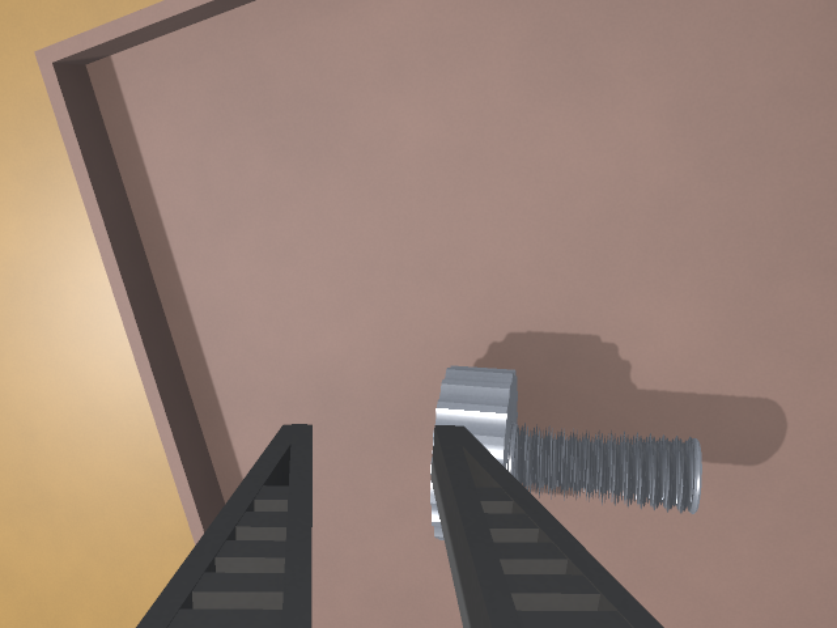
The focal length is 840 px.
Let me know the depth of point column 539, row 325.
A. 0.24 meters
B. 0.05 meters
C. 0.12 meters
A
Specify the displacement of the fingertips to the bolt, resolved along the gripper's left-right, up-down and forward-back axes.
A. left: 0.06 meters, down: 0.05 meters, forward: 0.08 meters
B. right: 0.06 meters, up: 0.05 meters, forward: 0.08 meters
C. right: 0.06 meters, down: 0.05 meters, forward: 0.08 meters
D. left: 0.06 meters, up: 0.05 meters, forward: 0.08 meters
C
Please state the horizontal and vertical adjustment that aligns the gripper's axis with point column 756, row 229.
A. right: 0.11 meters, up: 0.00 meters
B. left: 0.11 meters, up: 0.00 meters
A
How far does the tray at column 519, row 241 sit to either side of the jaws?
A. left: 0.05 meters
B. right: 0.05 meters
B
